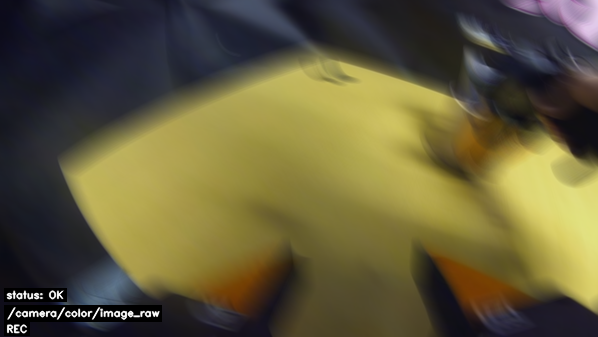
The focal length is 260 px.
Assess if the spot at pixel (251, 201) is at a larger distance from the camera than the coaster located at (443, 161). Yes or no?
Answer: no
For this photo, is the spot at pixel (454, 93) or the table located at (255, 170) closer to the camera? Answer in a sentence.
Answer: That's the table located at (255, 170).
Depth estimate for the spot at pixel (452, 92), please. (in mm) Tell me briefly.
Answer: Around 552 mm.
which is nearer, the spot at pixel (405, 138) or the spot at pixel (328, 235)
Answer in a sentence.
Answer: The spot at pixel (328, 235) is closest.
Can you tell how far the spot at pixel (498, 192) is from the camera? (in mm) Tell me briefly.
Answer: Somewhere near 271 mm.
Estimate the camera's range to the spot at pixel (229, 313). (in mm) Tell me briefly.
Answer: Roughly 82 mm from the viewpoint.
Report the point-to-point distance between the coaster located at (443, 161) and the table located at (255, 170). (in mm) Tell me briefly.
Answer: Looks like 259 mm.
